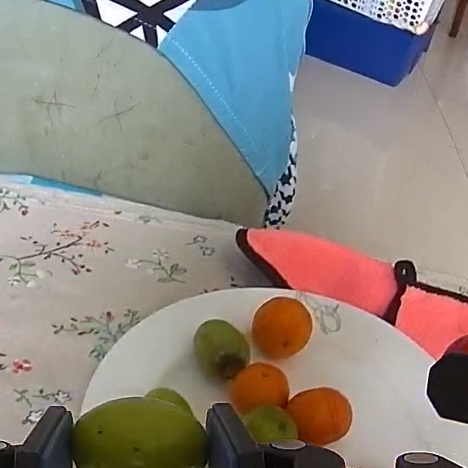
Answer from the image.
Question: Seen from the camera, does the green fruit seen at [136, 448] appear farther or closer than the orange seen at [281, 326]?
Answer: closer

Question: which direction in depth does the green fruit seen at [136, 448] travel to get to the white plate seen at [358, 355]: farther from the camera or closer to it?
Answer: farther

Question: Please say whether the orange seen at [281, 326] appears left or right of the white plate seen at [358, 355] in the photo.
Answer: left

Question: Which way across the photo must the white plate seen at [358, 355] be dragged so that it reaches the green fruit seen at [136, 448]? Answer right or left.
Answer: left

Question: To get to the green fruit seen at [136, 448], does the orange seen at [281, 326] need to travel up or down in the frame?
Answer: down

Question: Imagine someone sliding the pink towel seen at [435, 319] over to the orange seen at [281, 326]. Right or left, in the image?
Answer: left

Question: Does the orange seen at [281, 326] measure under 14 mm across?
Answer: nope

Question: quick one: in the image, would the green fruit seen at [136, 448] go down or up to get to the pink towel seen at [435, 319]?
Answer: up

